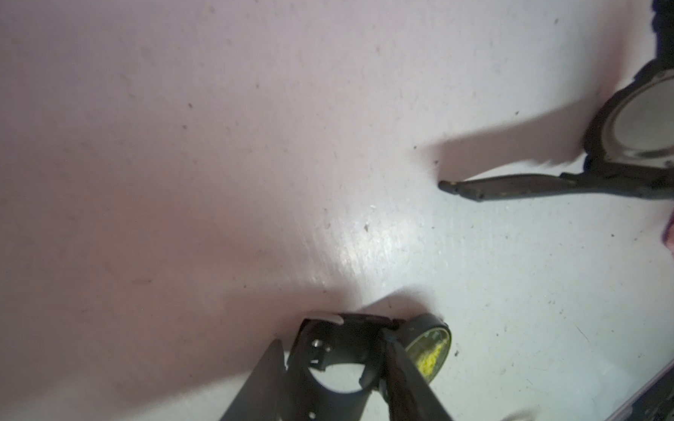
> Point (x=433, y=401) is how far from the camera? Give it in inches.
It's 2.6 inches away.
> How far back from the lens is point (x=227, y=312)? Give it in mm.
That's 84 millimetres.
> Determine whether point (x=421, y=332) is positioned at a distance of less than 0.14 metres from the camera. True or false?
True.
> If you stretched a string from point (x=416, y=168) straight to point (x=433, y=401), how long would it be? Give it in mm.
Roughly 67 millimetres in a straight line.
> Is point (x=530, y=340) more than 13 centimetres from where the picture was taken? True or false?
True.
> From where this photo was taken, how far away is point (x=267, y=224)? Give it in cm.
Its depth is about 8.1 centimetres.
